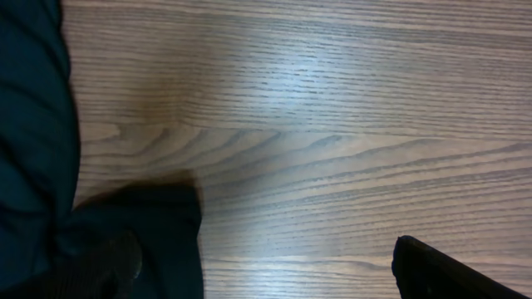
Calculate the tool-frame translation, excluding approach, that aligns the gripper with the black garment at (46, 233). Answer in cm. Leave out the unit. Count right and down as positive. -17.3, 8.0
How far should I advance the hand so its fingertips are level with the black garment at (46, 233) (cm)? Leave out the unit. 8.9
